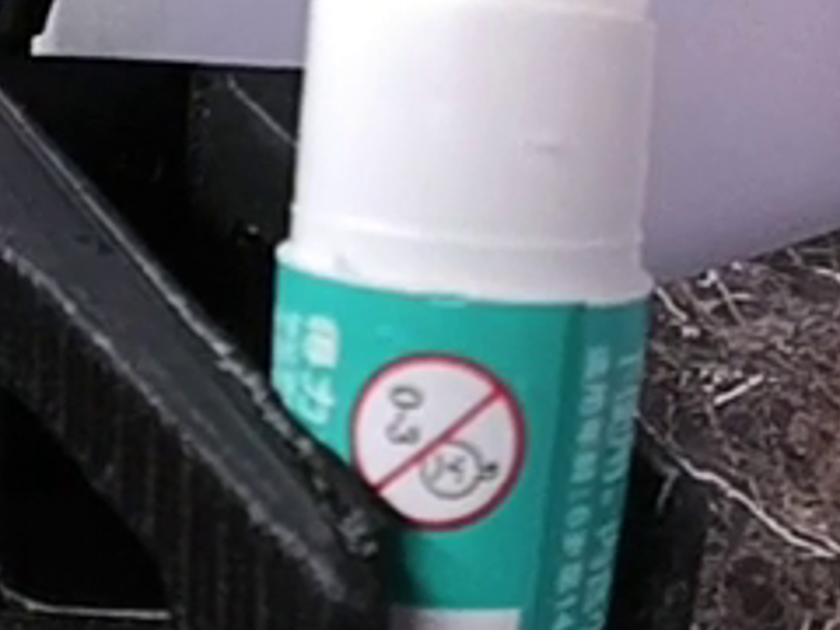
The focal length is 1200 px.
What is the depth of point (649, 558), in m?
0.08
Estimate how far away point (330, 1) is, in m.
0.07
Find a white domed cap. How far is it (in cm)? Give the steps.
Pixel: (474, 117)
Edges: (307, 100), (650, 111)
Apparent span = sqrt((650 - 307)**2 + (111 - 100)**2) = 343 px
Actual span ~ 2.0 cm
Distance from the camera = focal length * actual span / apparent span = 1200 * 2.0 / 343 = 7.0 cm
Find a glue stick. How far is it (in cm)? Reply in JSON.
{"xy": [460, 271], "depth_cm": 6.5}
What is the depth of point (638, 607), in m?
0.08
